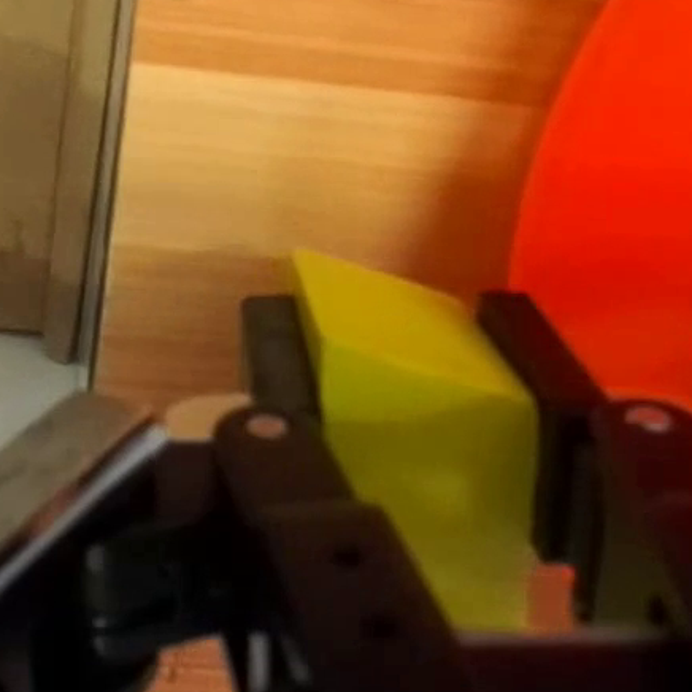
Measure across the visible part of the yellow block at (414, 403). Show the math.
Physical size ≈ 5.7 cm
Edges: (307, 251), (530, 568)
Apparent size = √((530 - 307)² + (568 - 251)²) = 388 px
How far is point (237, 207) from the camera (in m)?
0.186
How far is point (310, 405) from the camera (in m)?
0.142
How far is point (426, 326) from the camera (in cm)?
16.2
